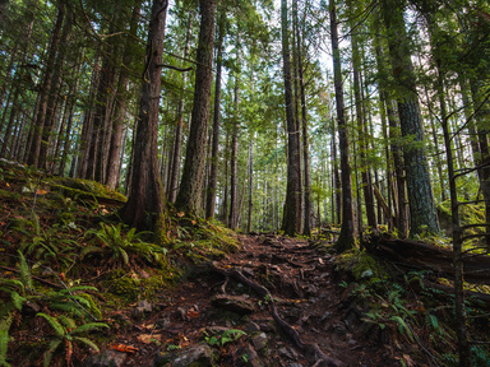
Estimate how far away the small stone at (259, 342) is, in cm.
327.0
